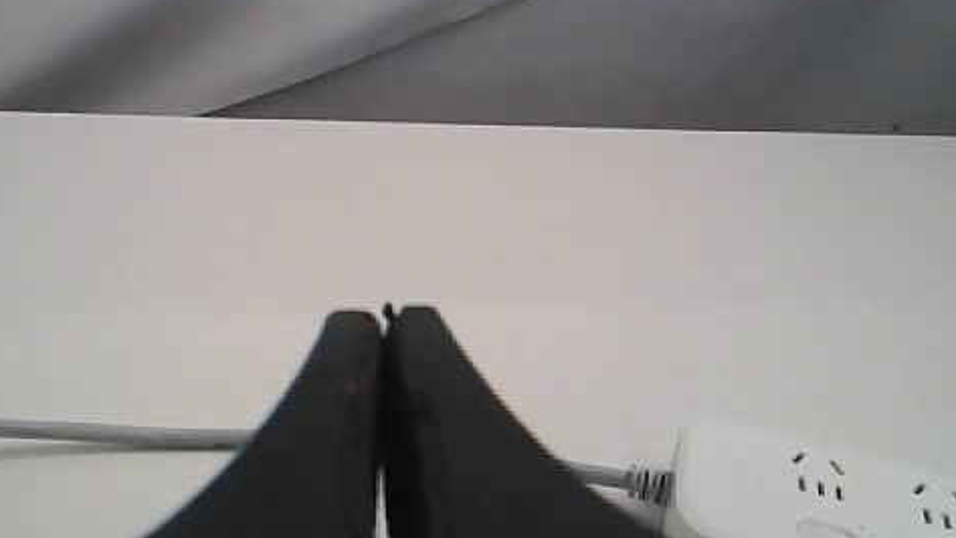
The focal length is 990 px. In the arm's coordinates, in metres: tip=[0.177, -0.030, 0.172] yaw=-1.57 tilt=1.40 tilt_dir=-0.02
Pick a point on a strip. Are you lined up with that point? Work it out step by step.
Strip: at (864, 534)
Going straight down, the gripper lands: below the picture
Error right in the picture ≈ 0.183 m
Error up in the picture ≈ 0.143 m
Picture right, in the arm's axes = (cos(yaw), sin(yaw)) = (cos(-1.57), sin(-1.57)) = (0.001, -1.000)
Picture up, in the arm's axes = (-sin(yaw), cos(yaw)) = (1.000, 0.001)
Move = error right × picture right + error up × picture up = 0.183 × (0.001, -1.000) + 0.143 × (1.000, 0.001) = (0.143, -0.183) m
Target = tip + move = (0.177, -0.030) + (0.143, -0.183) = (0.320, -0.213) m
Length of the move = √(0.143² + (-0.183)²) = 0.232 m
Lined up (within 0.02 m)? 0.232 ≥ 0.02, so no
